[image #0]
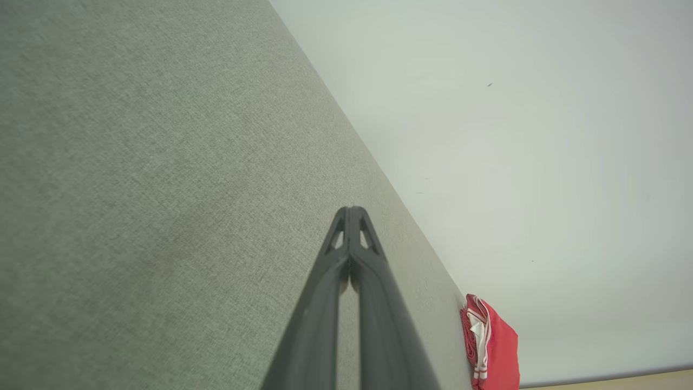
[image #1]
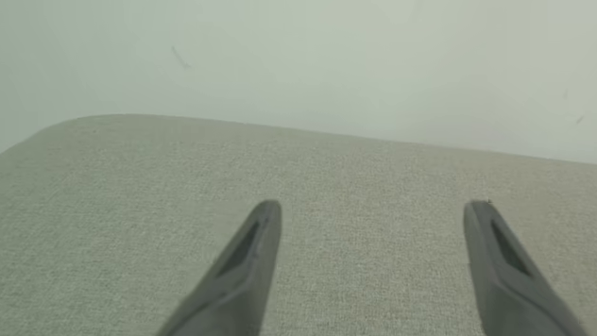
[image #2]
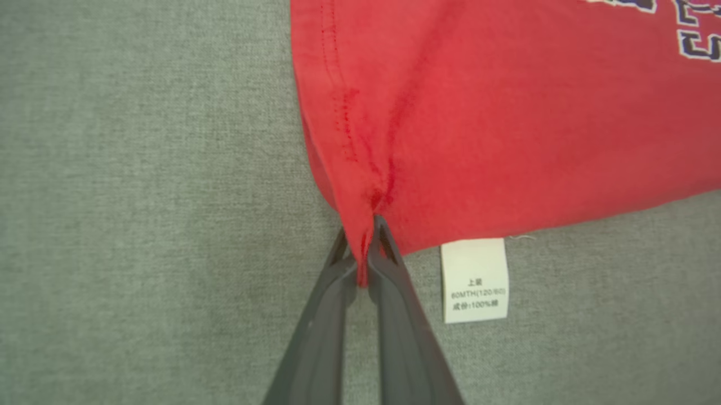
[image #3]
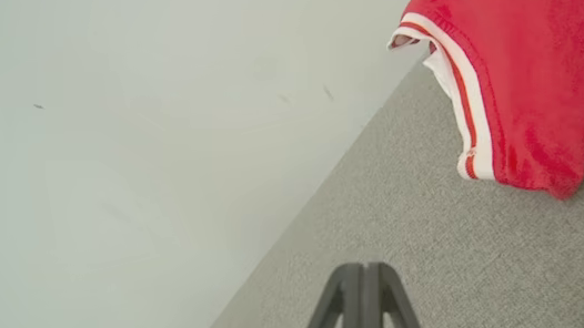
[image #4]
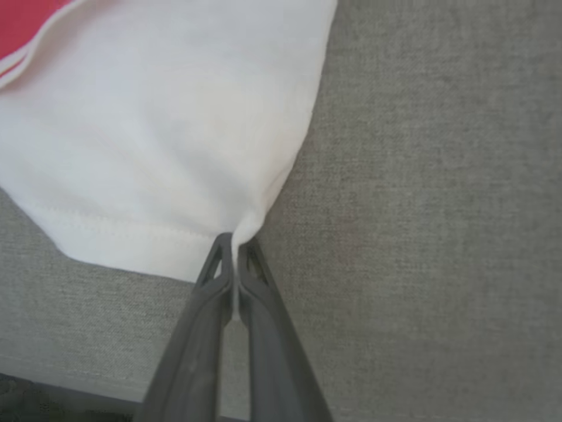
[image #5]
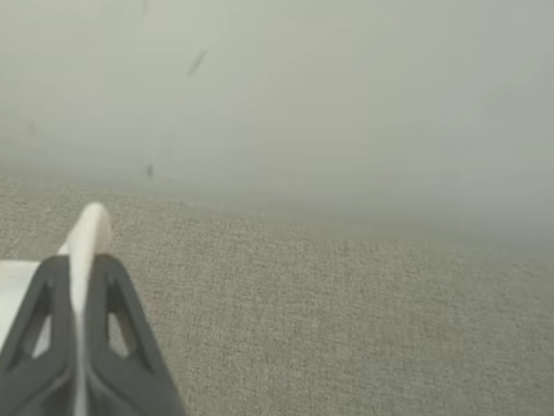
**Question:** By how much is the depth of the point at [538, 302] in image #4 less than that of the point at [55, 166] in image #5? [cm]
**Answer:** 37.3 cm

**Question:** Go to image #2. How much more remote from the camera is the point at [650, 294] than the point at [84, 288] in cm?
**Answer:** 2.5 cm

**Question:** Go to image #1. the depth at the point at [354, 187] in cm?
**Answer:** 37.5 cm

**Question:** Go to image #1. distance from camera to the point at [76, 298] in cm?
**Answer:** 27.5 cm

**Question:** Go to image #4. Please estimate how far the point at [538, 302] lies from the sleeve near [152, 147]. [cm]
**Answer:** 13.6 cm

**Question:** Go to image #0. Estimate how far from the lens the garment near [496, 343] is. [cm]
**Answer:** 48.4 cm

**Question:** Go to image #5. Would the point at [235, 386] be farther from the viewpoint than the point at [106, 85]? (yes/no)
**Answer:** no

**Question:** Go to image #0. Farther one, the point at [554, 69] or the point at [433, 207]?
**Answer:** the point at [433, 207]

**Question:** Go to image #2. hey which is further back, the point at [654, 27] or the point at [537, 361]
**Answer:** the point at [654, 27]

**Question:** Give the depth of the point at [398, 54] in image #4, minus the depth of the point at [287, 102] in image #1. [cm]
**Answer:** -56.2 cm

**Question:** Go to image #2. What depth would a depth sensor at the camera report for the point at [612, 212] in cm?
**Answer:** 11.4 cm

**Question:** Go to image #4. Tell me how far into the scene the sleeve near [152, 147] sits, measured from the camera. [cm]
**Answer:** 9.8 cm

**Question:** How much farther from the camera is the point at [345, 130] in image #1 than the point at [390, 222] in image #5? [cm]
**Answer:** 19.3 cm

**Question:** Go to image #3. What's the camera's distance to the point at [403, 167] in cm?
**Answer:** 34.0 cm

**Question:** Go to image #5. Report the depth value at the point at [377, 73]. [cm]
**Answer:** 40.0 cm

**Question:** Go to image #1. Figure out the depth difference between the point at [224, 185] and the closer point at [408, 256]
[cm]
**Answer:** 7.4 cm

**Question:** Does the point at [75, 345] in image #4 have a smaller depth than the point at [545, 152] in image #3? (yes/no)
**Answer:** yes

